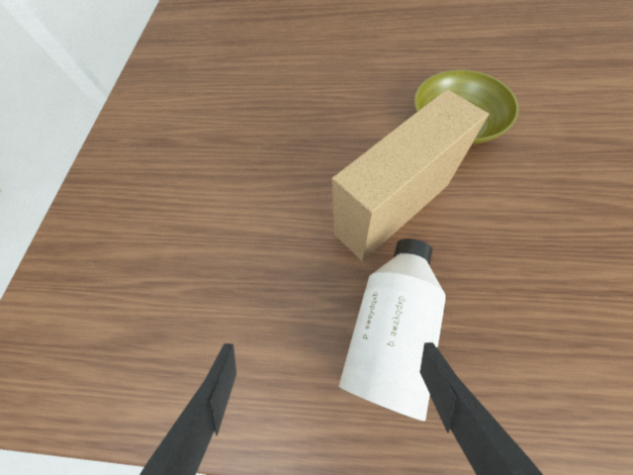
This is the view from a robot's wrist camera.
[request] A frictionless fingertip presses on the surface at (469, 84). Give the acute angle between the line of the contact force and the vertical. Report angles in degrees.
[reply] 51°
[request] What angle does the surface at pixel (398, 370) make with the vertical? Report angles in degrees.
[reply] 85°
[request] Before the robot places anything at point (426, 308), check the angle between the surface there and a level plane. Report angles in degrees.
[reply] 26°
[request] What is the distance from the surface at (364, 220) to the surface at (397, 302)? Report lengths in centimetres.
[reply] 6.2 cm
